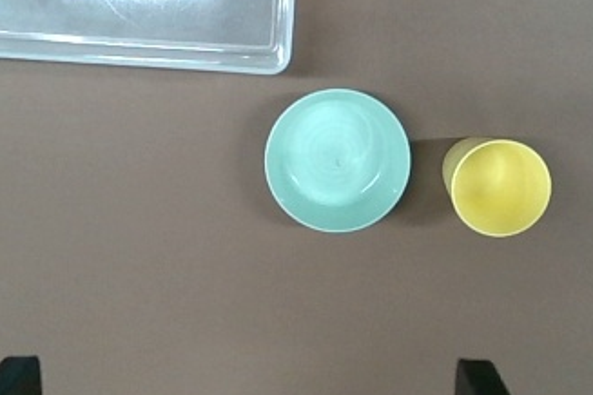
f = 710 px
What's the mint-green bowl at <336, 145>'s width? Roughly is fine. approx. 120mm
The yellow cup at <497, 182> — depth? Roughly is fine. approx. 589mm
